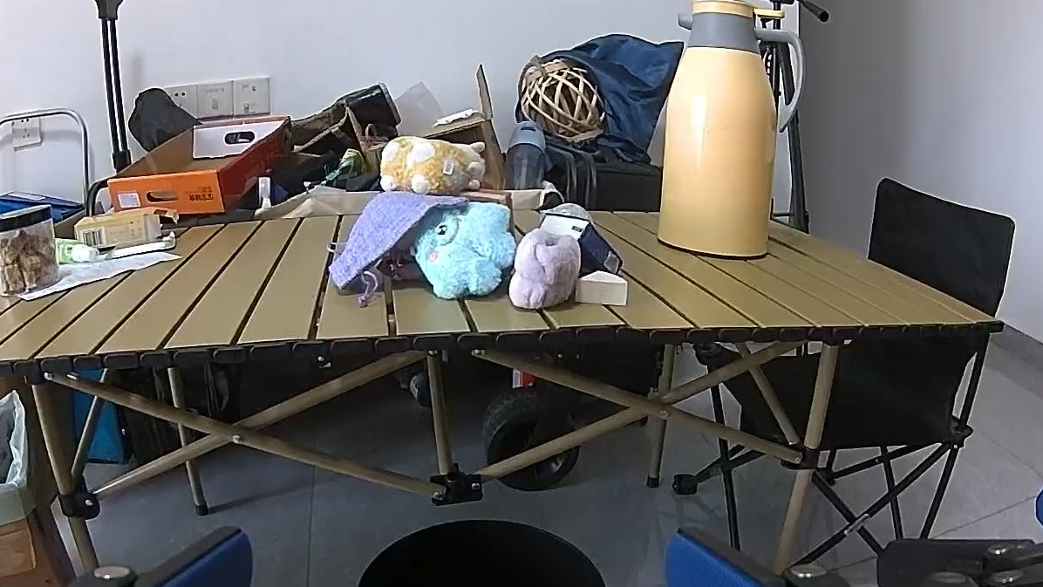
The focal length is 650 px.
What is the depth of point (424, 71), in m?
1.404
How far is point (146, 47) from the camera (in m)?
1.267
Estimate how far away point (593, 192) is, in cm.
98.9
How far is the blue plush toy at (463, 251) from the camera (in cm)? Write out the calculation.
Actual size ≈ 8.1 cm
Opposite edges: (458, 205), (469, 297)
Apparent size = √((469 - 458)² + (297 - 205)²) = 93 px
Depth = focal length · actual size / apparent size = 650 · 8.1 / 93 = 56.6 cm
